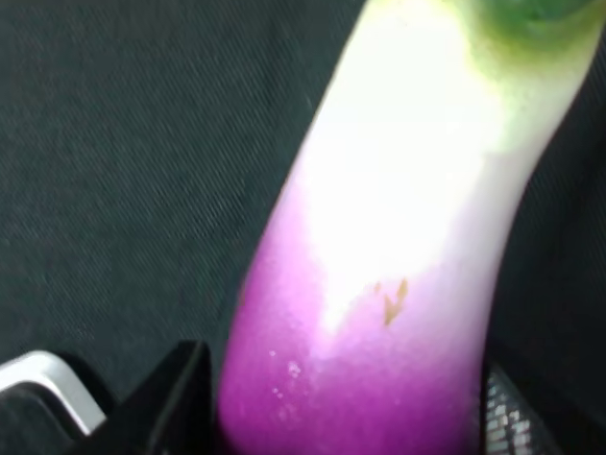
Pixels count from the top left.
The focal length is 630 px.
[INFO] farther item, the eggplant @ (395, 255) vs the point at (515, 255): point at (515, 255)
[INFO] the point at (405, 197) observed depth (inches): 3.3
[INFO] the eggplant @ (395, 255) to the point at (515, 255) straight line (inches): 6.8
[INFO] est. distance the point at (576, 197) to the point at (597, 97) (inches): 1.4
[INFO] the point at (491, 68) observed depth (inches): 3.3
